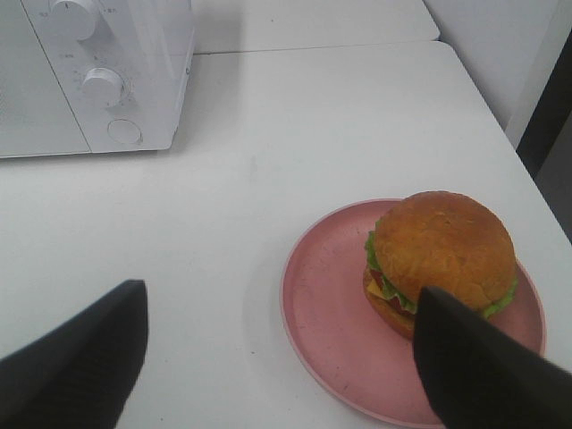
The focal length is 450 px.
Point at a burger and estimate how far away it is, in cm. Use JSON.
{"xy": [442, 255], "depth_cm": 28.9}
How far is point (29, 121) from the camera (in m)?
0.482
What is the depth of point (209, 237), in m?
0.446
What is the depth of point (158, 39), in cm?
49.6
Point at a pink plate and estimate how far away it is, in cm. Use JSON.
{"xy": [331, 313], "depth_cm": 35.5}
